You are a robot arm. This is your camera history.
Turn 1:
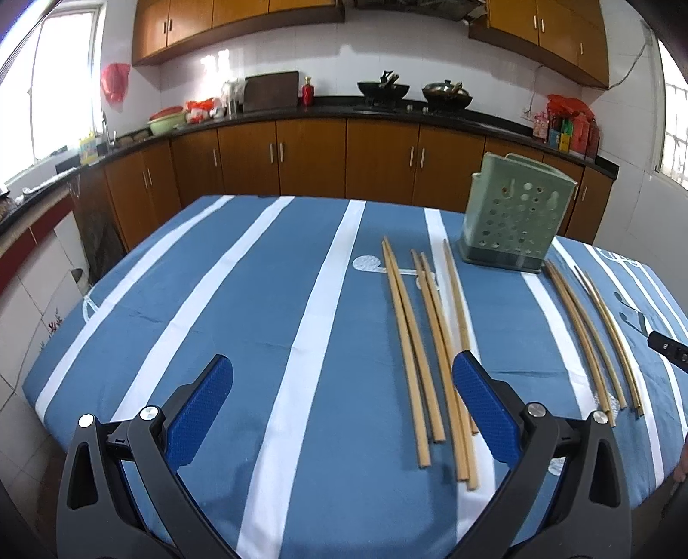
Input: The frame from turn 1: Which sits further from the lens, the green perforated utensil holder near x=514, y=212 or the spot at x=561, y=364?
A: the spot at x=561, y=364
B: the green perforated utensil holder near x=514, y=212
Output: B: the green perforated utensil holder near x=514, y=212
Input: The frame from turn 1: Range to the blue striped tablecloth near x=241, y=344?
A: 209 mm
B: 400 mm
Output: A: 209 mm
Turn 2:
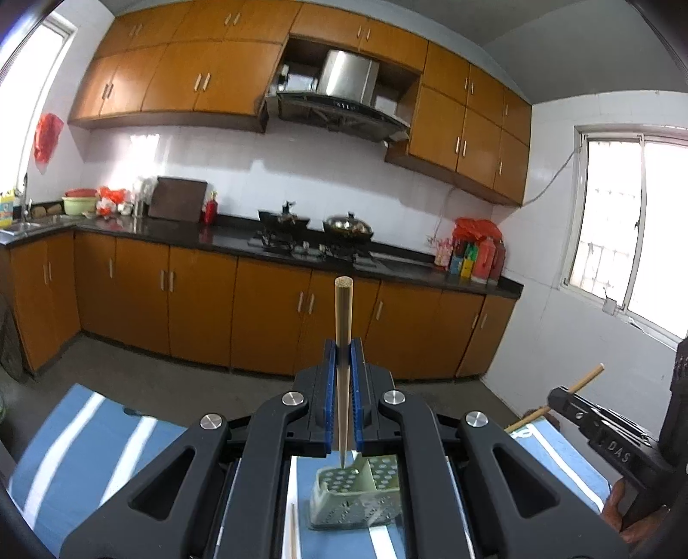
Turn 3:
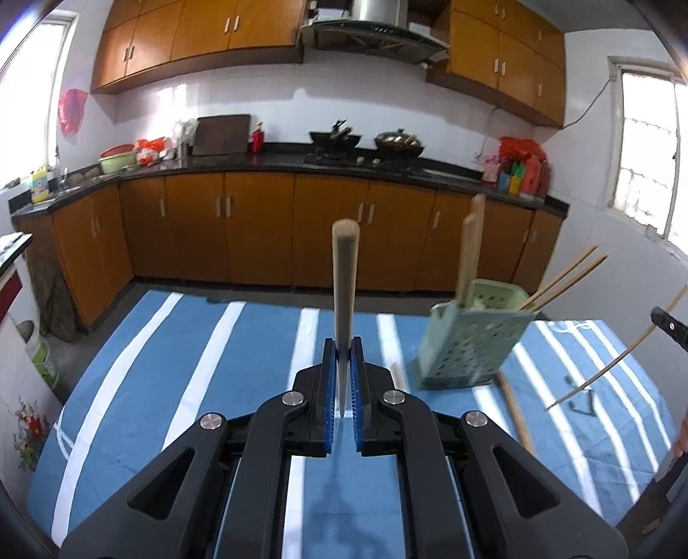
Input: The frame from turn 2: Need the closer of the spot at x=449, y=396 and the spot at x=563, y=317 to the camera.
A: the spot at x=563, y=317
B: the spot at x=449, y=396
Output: A: the spot at x=563, y=317
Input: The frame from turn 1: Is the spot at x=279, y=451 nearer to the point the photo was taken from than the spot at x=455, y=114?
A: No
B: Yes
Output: B: Yes
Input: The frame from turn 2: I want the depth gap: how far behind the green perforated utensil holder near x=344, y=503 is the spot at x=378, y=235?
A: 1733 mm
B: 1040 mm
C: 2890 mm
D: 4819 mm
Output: A: 1733 mm
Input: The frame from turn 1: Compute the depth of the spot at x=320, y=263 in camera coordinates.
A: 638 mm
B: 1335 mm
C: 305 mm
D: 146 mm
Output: C: 305 mm
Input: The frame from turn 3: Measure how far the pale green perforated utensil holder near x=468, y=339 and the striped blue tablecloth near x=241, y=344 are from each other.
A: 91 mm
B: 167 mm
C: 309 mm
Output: C: 309 mm
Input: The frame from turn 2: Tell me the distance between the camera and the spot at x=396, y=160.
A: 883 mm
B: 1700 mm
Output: B: 1700 mm
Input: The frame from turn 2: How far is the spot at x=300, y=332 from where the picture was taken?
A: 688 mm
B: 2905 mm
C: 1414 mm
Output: C: 1414 mm
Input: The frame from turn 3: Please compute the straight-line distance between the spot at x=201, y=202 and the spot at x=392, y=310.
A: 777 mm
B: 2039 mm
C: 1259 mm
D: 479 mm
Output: C: 1259 mm
